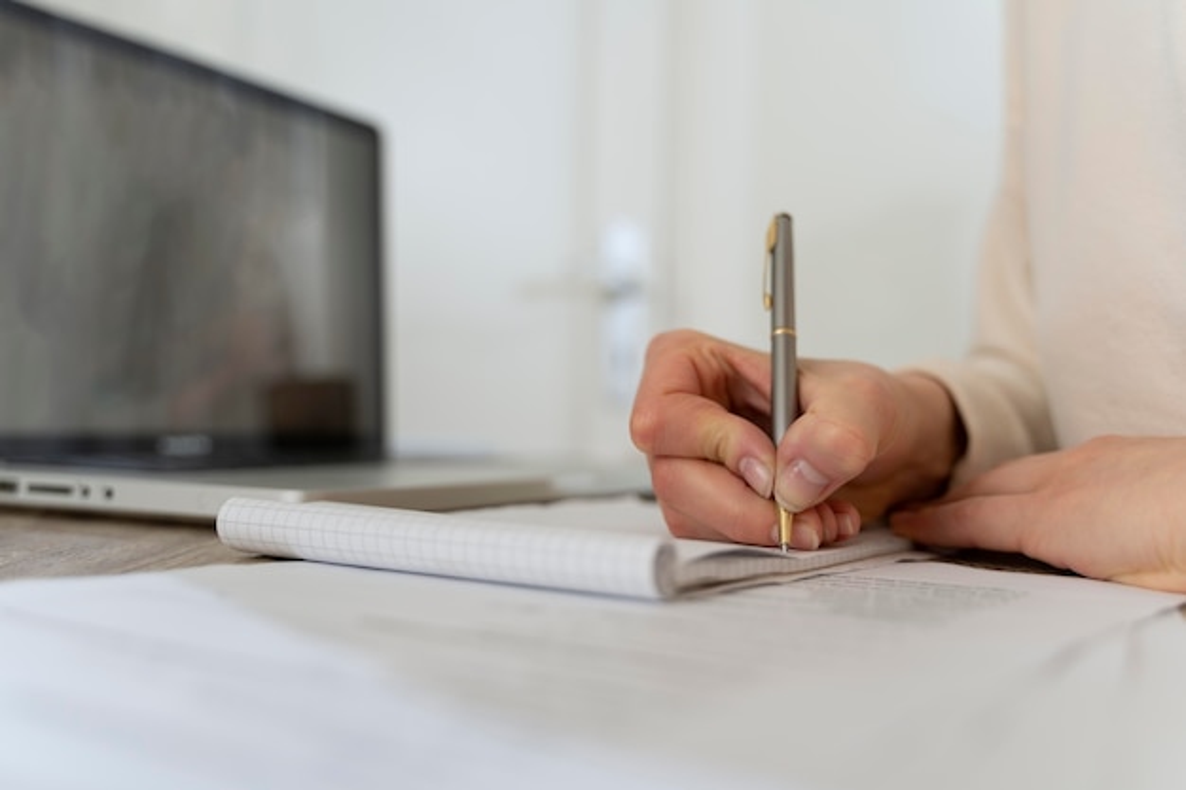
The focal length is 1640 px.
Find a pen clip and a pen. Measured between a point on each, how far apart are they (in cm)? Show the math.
Pen clip: at (770, 264), depth ~ 66.0 cm
Pen: at (781, 340), depth ~ 64.3 cm
Difference in the image plane ~ 3.1 cm
Depth difference = 66.0 - 64.3 = 1.7 cm
Distance = sqrt(difference in the image plane**2 + depth difference**2) = sqrt(3.1**2 + 1.7**2) = 3.5 cm
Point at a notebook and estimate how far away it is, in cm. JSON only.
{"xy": [537, 548], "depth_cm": 53.9}
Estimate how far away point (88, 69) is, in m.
0.977
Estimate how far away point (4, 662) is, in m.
0.474
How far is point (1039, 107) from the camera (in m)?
0.810
